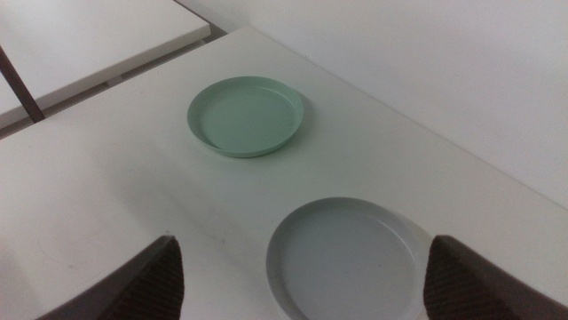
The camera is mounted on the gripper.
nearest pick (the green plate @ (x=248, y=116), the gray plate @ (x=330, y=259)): the gray plate
